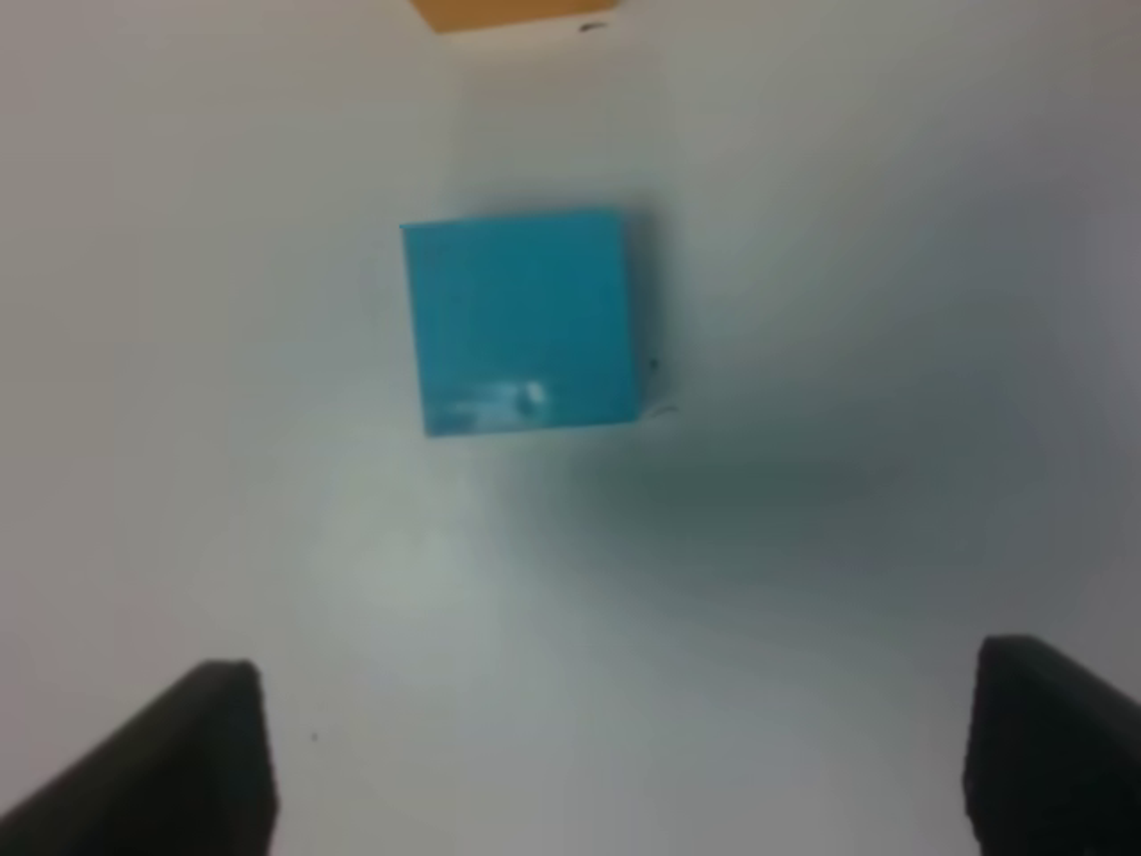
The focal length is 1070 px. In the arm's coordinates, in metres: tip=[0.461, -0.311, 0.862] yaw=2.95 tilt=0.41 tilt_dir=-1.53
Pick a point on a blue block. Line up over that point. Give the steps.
Blue block: pixel (521, 302)
Spot straight below the gripper: (639, 579)
Error right in the picture ≈ -0.020 m
Error up in the picture ≈ 0.054 m
Picture right, in the arm's axes = (cos(yaw), sin(yaw)) = (cos(2.95), sin(2.95)) = (-0.982, 0.190)
Picture up, in the arm's axes = (-sin(yaw), cos(yaw)) = (-0.190, -0.982)
Move = error right × picture right + error up × picture up = -0.020 × (-0.982, 0.190) + 0.054 × (-0.190, -0.982) = (0.009, -0.057) m
Goal = tip + move = (0.461, -0.311) + (0.009, -0.057) = (0.470, -0.368) m
Length of the move = √(0.009² + (-0.057)²) = 0.058 m
Lined up before moving (within 0.02 m)? 0.058 ≥ 0.02, so no
